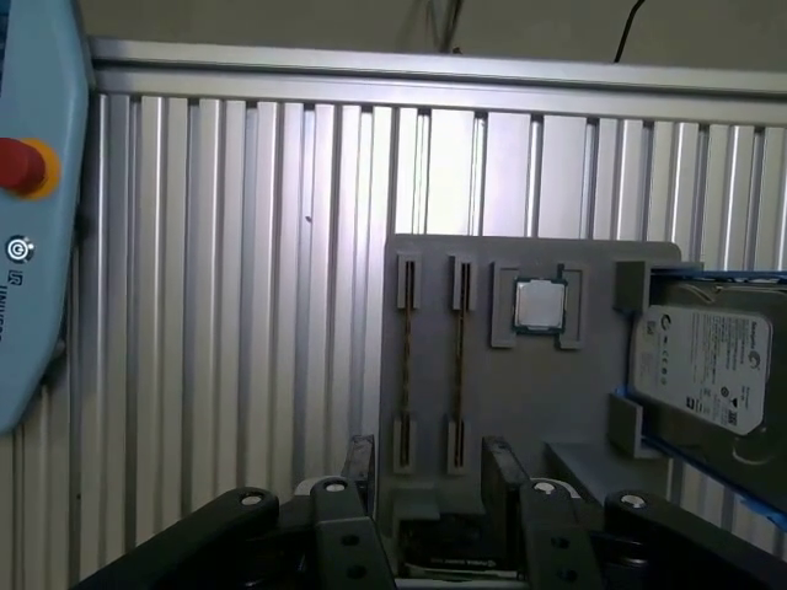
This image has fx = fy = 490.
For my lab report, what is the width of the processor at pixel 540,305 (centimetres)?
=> about 3.2 centimetres
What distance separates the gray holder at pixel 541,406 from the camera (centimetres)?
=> about 33.6 centimetres
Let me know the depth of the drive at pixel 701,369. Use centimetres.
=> about 25.6 centimetres
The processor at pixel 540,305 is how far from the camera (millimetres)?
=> about 320 millimetres
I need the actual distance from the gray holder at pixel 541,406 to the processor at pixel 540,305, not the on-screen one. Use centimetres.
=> about 7.2 centimetres
